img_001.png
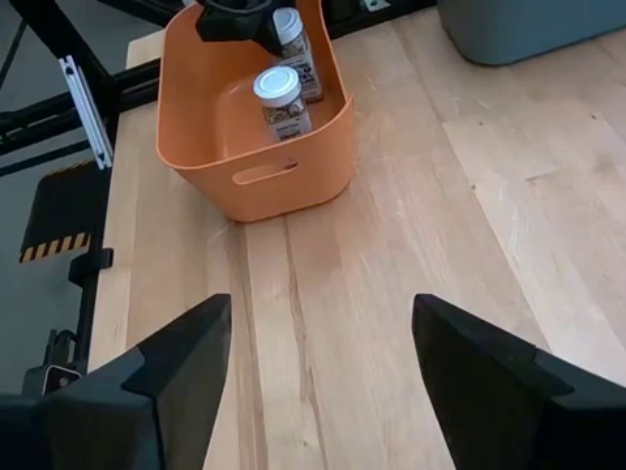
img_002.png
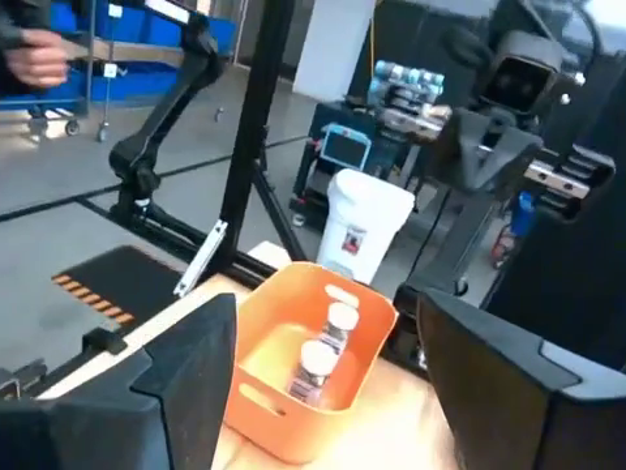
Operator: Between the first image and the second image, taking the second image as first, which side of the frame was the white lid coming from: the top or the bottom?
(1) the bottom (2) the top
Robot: 1
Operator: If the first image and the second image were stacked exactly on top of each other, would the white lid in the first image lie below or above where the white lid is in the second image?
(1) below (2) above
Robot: 2
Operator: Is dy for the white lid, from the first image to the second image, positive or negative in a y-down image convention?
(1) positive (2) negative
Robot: 1
